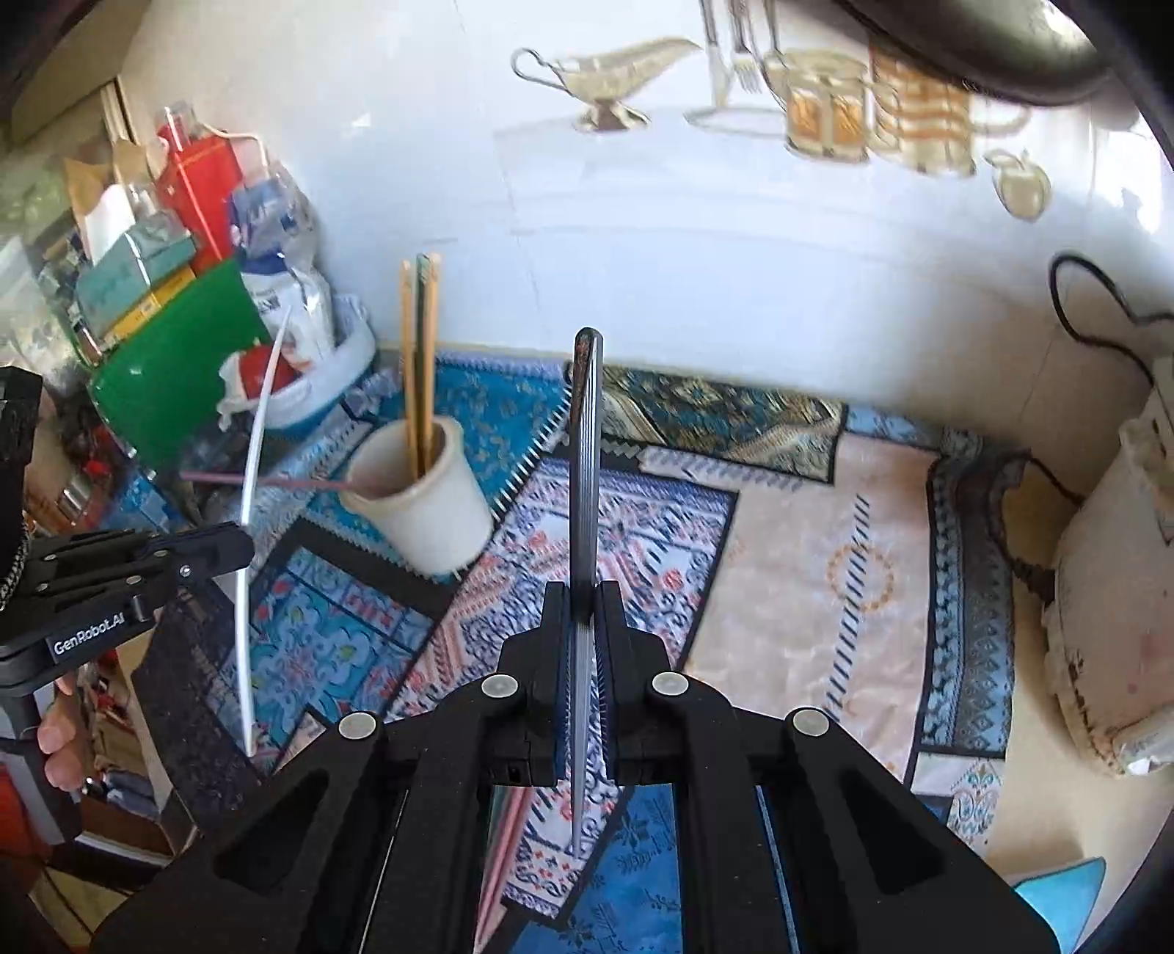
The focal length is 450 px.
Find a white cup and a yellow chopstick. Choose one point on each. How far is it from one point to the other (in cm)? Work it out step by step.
White cup: pixel (438, 521), depth ≈ 30.6 cm
Yellow chopstick: pixel (405, 266), depth ≈ 29.9 cm
Difference in the image plane ≈ 19.4 cm
Depth difference = 30.6 - 29.9 = 0.7 cm
Total distance = √(difference in the image plane² + depth difference²) = √(19.4² + 0.7²) = 19.4 cm
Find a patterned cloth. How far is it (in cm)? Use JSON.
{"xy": [789, 432], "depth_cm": 36.3}
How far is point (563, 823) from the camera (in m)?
0.213
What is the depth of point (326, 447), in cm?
49.6
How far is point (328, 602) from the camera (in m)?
0.347
